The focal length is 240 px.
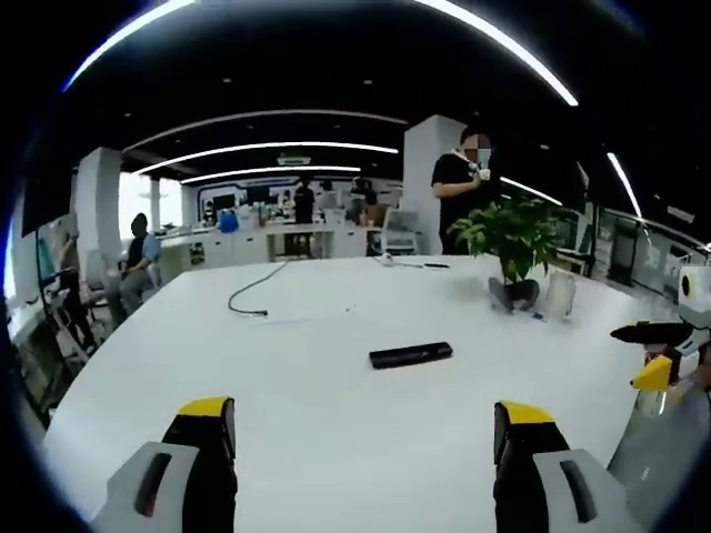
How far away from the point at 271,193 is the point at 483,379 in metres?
4.570

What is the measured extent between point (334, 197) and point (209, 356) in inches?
132.47

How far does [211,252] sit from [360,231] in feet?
5.616

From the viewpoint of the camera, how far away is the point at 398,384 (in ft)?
1.077

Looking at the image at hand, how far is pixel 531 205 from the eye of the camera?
1.933ft

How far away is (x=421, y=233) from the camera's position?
2.800 metres

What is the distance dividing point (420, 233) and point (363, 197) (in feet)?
3.472

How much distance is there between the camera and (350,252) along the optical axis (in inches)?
104.78

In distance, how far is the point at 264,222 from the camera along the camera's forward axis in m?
2.999

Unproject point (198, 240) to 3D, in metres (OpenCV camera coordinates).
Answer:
(-1.909, -0.510, 2.106)

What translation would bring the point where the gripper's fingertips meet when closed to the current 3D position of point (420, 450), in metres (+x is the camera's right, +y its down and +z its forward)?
(0.062, 0.136, 0.090)

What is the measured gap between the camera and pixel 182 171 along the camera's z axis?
340.2 cm

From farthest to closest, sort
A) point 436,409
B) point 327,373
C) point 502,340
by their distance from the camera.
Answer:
point 502,340, point 327,373, point 436,409

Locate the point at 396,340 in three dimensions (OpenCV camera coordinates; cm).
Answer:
(5.4, 10.7, 44.9)

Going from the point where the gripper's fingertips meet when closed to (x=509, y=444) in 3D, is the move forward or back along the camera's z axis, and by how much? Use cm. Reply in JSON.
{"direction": "back", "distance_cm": 6.4}

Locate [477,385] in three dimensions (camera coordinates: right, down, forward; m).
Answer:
(0.169, 0.156, 0.314)

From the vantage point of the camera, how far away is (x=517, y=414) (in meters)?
0.072

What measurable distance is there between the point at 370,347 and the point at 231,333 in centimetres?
29.5

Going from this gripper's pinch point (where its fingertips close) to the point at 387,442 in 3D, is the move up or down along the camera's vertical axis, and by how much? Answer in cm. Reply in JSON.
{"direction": "down", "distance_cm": 13.1}

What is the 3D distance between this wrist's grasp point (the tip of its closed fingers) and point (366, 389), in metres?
0.218

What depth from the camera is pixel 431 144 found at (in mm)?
2586

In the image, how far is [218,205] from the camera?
11.823ft

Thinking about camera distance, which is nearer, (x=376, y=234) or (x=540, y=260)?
(x=540, y=260)

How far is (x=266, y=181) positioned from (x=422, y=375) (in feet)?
16.034

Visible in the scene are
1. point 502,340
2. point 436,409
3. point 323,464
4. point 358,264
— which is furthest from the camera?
point 358,264

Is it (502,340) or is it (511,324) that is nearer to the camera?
(502,340)

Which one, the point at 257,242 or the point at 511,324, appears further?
the point at 257,242
